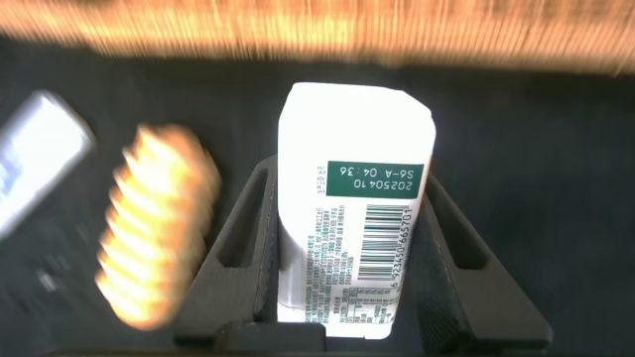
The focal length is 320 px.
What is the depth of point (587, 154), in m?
0.210
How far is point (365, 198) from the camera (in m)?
0.083
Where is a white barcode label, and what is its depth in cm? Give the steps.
Position in the image: (382, 223)
Edge pixels: (362, 240), (401, 244)
Span in the image = sqrt((401 - 362)**2 + (244 - 240)**2) = 39 px
Physical span ~ 1.1 cm
Distance = focal length * physical span / span in the image = 320 * 1.1 / 39 = 9.0 cm
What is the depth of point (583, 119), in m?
0.205
